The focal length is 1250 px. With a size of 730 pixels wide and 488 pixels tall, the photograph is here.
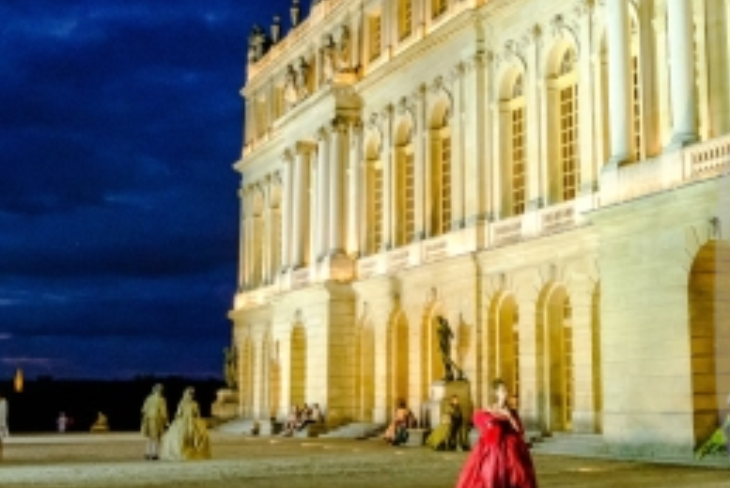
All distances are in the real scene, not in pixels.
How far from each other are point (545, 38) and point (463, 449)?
39.9 feet

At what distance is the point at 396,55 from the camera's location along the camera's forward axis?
46.7m

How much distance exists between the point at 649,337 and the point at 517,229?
10691 mm

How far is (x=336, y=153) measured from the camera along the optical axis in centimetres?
5063

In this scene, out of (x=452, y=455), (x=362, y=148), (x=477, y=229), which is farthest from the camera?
(x=362, y=148)

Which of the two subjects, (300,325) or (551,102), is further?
(300,325)

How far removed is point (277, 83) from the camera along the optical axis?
64.4 m

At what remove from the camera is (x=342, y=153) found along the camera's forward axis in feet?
167

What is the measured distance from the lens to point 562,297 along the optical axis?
3548 centimetres

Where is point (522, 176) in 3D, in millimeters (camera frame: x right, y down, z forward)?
(4963, -2119, 38901)

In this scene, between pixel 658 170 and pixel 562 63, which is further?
pixel 562 63

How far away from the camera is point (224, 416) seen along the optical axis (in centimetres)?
6501

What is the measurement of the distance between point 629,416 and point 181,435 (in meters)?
12.0

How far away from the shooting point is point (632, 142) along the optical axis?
2923 cm

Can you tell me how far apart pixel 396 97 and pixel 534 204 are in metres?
12.0

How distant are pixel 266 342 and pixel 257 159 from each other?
10.2m

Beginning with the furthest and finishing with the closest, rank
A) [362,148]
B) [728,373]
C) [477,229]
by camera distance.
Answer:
[362,148]
[477,229]
[728,373]

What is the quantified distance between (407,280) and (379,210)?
5960 millimetres

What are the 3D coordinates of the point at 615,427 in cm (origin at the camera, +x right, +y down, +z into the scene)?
(558, 405, 2781)

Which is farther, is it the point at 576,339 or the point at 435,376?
the point at 435,376

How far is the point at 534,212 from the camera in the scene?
36.1 metres

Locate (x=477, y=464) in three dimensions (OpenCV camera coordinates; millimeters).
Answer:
(1473, 2827, 16398)

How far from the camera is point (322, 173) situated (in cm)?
5147
